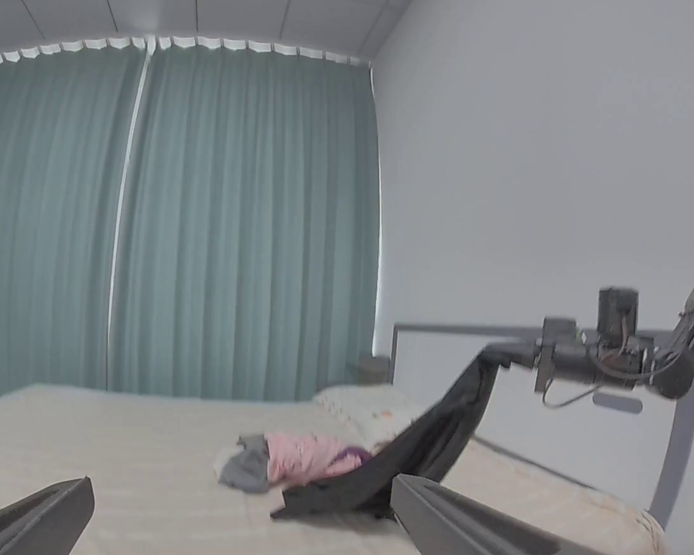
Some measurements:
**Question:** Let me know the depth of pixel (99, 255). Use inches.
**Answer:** 61.9

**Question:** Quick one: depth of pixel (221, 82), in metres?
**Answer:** 2.037

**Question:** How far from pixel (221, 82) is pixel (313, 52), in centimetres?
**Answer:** 77.7

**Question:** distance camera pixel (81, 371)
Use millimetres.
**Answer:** 1429

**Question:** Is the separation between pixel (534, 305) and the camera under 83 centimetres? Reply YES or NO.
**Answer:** NO

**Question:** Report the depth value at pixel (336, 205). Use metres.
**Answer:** 2.220

